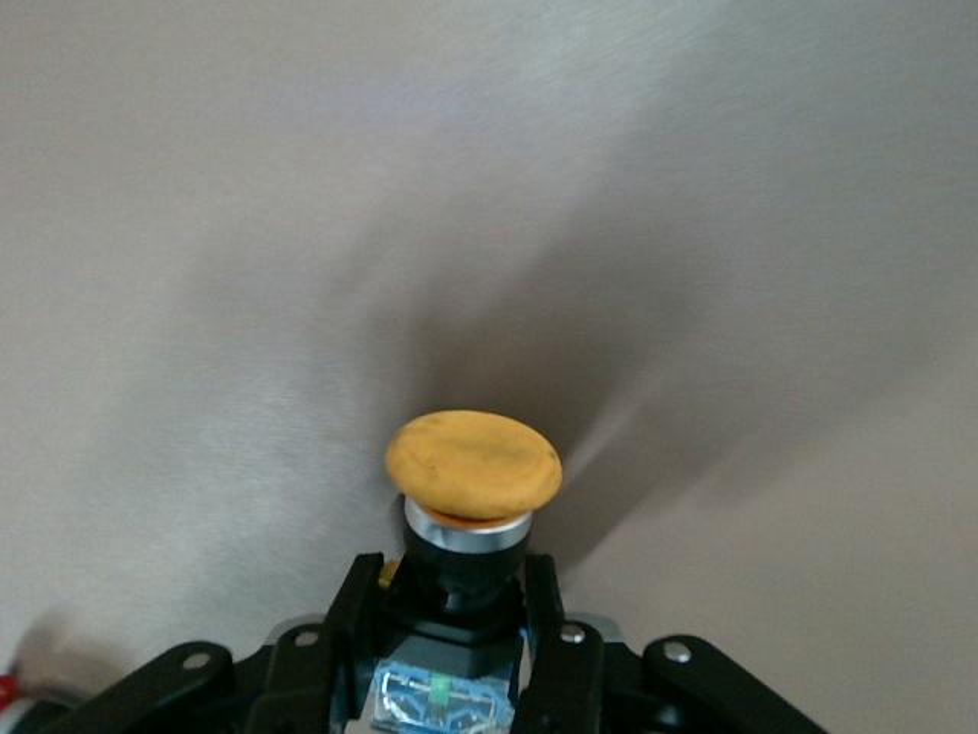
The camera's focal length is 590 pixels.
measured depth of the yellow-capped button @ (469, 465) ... 12 cm
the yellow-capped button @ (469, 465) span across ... 4 cm
